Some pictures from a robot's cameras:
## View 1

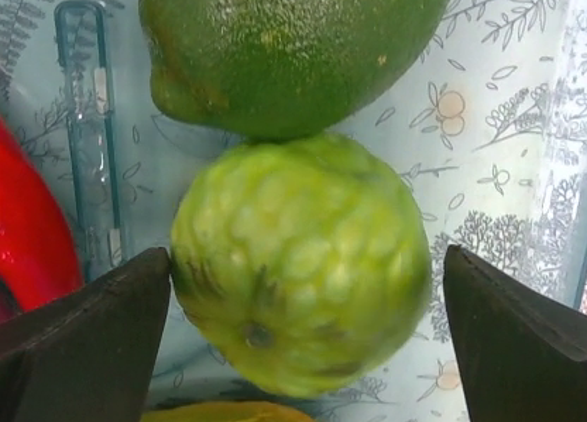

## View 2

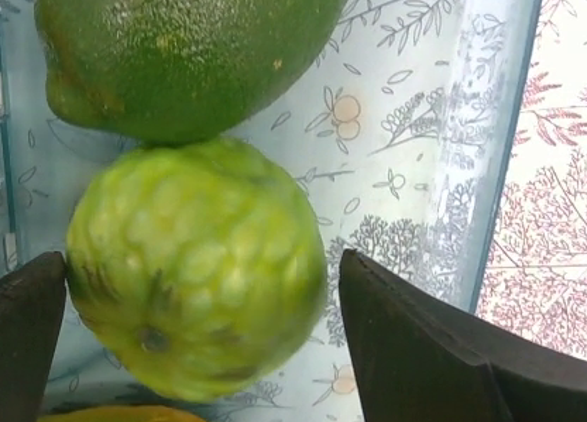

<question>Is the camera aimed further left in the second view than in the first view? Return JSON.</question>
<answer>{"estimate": "no"}</answer>
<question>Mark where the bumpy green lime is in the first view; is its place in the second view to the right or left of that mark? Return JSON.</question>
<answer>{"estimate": "left"}</answer>
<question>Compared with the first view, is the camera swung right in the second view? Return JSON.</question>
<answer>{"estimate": "yes"}</answer>
